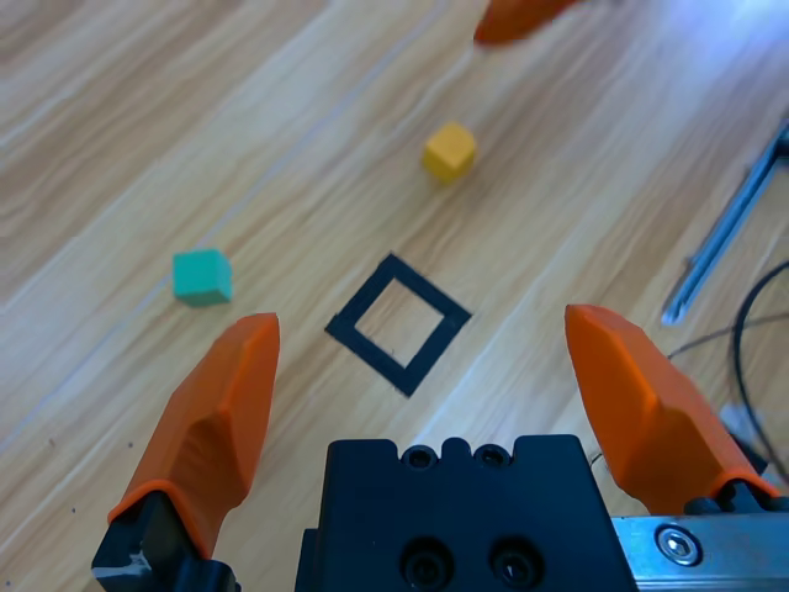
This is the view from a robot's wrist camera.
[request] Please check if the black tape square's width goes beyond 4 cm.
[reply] yes
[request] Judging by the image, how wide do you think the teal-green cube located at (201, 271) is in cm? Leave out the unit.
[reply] 5.0
